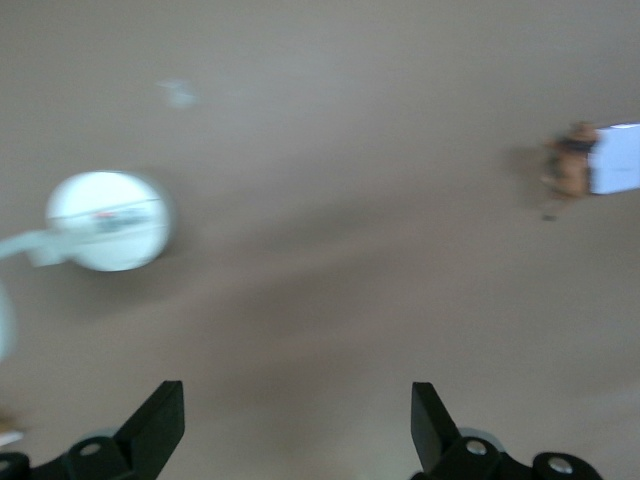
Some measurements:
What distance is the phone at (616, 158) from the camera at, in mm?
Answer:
507 mm, roughly.
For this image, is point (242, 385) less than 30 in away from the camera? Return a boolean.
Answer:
true
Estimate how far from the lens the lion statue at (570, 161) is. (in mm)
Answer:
498 mm or so.
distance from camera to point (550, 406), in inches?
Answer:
Point (550, 406) sits about 24.0 in away.
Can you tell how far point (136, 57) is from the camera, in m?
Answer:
Somewhere near 0.439 m.
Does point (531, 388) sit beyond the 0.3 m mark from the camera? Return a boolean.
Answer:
true
